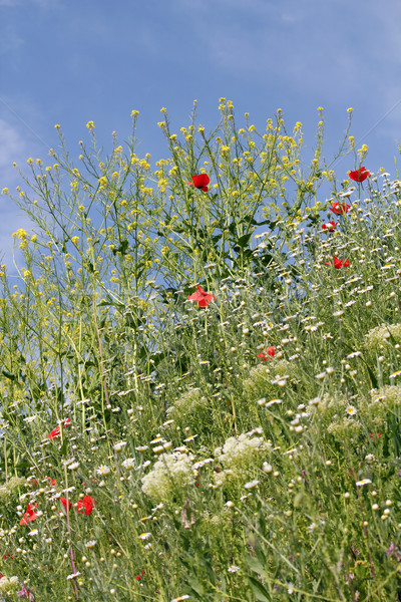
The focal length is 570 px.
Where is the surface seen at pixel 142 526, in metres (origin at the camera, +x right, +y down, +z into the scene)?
(-0.21, 0.82, 2.08)

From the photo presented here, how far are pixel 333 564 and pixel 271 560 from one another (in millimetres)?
445

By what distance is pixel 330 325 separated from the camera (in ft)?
10.7

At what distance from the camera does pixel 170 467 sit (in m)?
1.88

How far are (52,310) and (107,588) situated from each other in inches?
128

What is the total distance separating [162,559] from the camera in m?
2.09

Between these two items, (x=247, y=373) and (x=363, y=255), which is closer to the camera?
(x=247, y=373)

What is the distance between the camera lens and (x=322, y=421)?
2090 mm

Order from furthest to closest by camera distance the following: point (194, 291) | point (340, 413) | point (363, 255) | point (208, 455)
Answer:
1. point (194, 291)
2. point (363, 255)
3. point (208, 455)
4. point (340, 413)

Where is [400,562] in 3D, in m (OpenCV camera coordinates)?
(0.54, 0.71, 1.56)

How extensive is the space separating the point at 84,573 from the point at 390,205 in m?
3.96

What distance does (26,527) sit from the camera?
3.55m

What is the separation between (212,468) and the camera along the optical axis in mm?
2611

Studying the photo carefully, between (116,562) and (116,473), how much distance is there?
384mm

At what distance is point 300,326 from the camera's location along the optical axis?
3.71m

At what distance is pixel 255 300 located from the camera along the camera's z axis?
383 cm

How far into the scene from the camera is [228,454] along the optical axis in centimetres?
196

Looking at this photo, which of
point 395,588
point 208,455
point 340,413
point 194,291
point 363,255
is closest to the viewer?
point 395,588

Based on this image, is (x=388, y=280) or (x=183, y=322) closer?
(x=388, y=280)

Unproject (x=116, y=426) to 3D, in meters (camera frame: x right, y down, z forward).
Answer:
(-0.58, 0.88, 4.01)

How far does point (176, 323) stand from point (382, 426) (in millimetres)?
2284

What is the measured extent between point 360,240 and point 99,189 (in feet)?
6.97

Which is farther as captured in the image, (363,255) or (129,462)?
(363,255)
